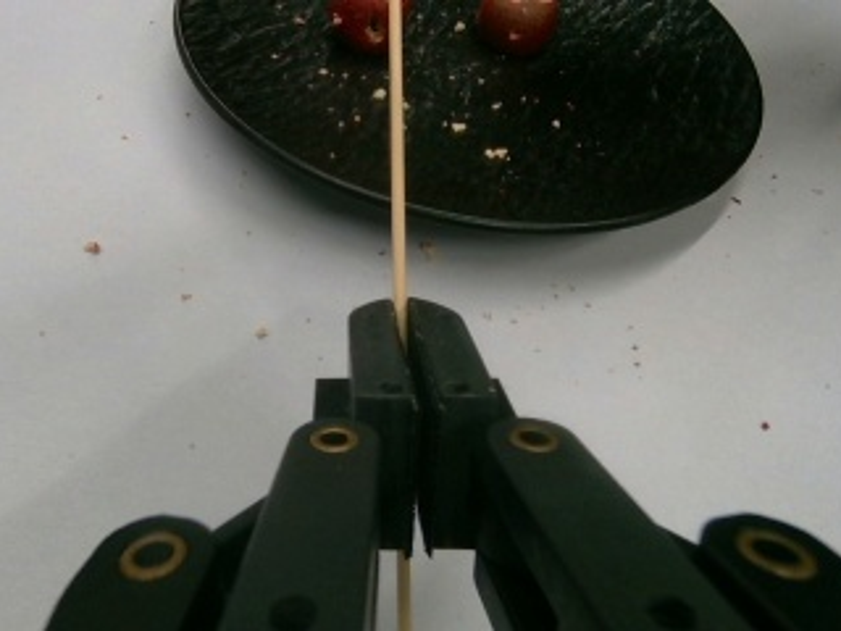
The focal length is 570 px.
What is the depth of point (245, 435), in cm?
13.6
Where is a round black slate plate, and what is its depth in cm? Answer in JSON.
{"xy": [621, 116], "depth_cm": 19.9}
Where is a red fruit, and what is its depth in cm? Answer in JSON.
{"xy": [516, 40], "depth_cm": 21.3}
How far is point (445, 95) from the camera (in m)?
0.20
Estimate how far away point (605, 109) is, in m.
0.20
